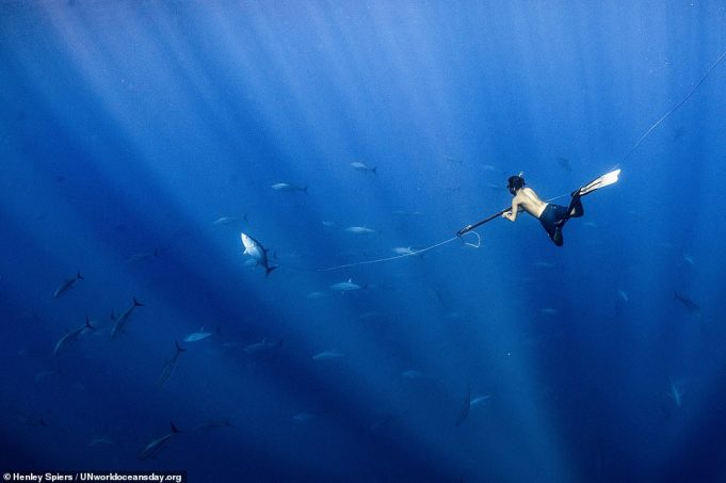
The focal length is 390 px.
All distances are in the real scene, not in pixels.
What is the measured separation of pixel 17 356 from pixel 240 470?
14.0m

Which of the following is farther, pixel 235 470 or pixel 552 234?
pixel 235 470

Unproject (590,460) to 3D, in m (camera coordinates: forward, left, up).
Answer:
(8.15, -4.79, -4.61)

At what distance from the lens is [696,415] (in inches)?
338

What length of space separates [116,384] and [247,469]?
6.46m

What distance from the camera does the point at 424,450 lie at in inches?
369

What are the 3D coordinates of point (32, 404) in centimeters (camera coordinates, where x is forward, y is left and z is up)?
(1437, 1229, -607)

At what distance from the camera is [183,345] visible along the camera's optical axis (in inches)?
541

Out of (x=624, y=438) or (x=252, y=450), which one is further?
(x=252, y=450)

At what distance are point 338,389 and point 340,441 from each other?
136cm

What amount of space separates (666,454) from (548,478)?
2.60m

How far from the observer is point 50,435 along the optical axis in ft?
41.2

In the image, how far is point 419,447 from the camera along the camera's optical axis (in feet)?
31.0

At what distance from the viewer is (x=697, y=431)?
8398 millimetres

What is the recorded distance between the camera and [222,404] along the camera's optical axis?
38.2ft

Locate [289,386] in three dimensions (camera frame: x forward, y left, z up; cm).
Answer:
(1120, 213, -420)

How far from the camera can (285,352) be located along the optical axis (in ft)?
39.2

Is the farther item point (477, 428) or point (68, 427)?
point (68, 427)

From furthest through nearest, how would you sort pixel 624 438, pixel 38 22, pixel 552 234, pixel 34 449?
pixel 38 22
pixel 34 449
pixel 624 438
pixel 552 234

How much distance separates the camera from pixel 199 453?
10.9 m

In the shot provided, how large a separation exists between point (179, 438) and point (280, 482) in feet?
12.4

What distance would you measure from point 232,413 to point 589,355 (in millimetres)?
10196

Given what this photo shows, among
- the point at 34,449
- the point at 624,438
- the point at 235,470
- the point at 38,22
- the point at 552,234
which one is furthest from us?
the point at 38,22
